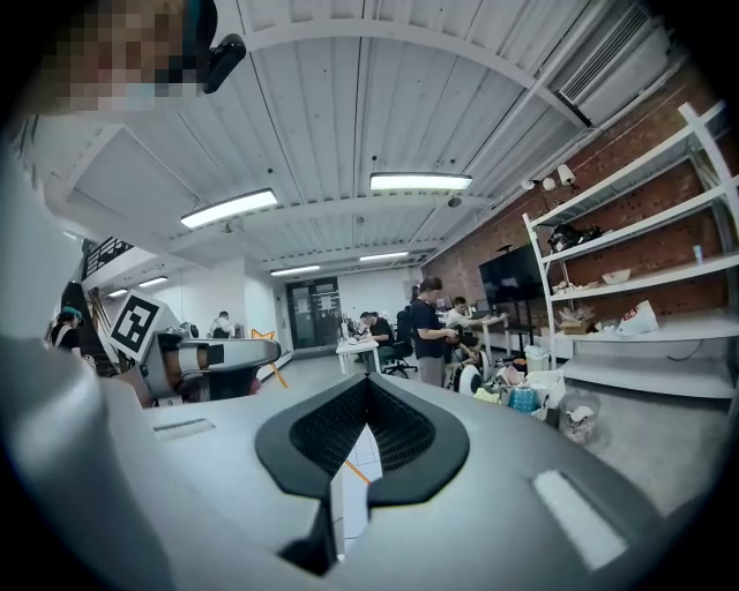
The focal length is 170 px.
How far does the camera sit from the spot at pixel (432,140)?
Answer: Roughly 149.7 cm
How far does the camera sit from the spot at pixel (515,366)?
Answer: Roughly 182.2 cm
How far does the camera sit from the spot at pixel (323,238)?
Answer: Roughly 363.9 cm
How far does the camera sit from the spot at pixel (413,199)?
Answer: Roughly 251.3 cm
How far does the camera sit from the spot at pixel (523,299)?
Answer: Roughly 194.9 cm
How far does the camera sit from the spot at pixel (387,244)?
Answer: Roughly 455.0 cm
